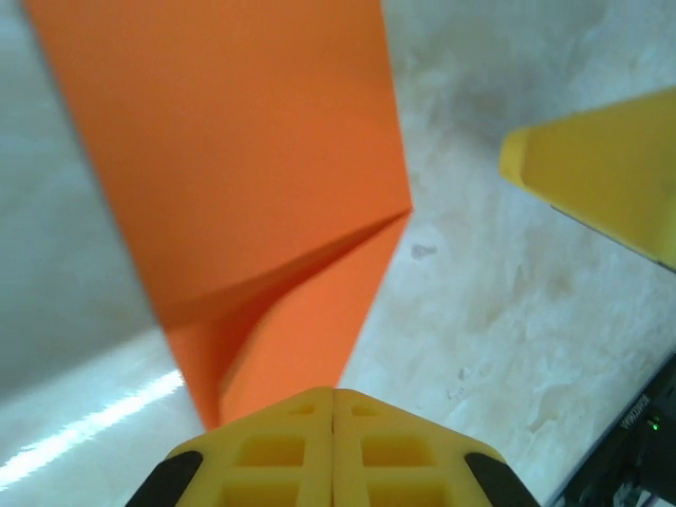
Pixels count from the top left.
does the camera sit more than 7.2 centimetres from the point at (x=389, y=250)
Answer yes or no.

yes

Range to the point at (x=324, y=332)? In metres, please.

approximately 0.146 metres

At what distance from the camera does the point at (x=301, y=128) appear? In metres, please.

approximately 0.127 metres

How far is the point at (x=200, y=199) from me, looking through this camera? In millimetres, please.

approximately 114 millimetres

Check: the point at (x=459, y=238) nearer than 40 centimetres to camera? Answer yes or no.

yes

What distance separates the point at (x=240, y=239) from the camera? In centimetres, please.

approximately 12.2 centimetres

